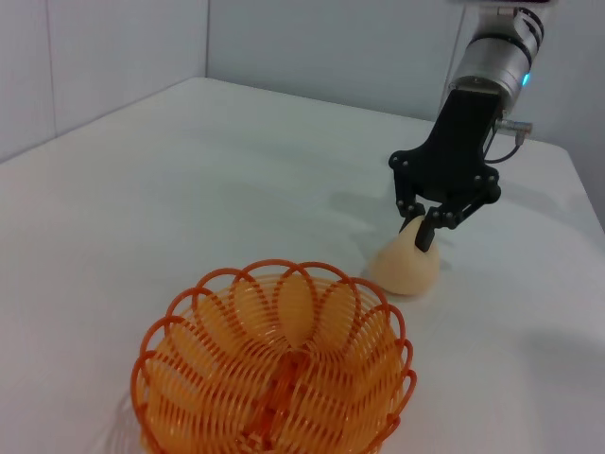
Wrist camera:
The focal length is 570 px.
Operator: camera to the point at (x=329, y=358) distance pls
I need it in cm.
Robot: ~34.9cm
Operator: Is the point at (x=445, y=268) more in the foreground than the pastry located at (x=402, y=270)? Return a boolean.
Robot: false
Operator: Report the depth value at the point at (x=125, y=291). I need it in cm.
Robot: ~40.9cm
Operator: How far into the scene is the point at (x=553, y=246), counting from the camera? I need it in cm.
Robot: ~56.7cm
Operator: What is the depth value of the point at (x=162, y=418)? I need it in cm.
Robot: ~27.9cm
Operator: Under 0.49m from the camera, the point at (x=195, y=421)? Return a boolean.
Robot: true
